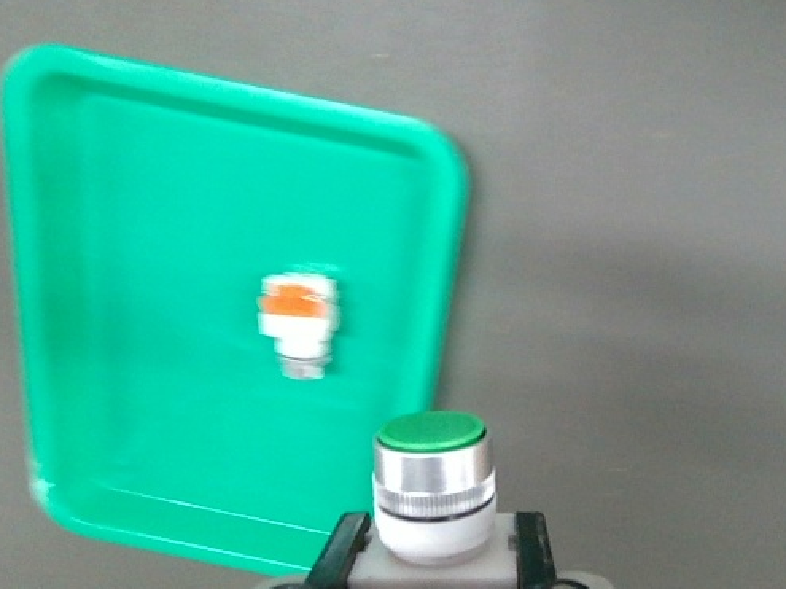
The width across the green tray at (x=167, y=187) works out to 0.27 m.
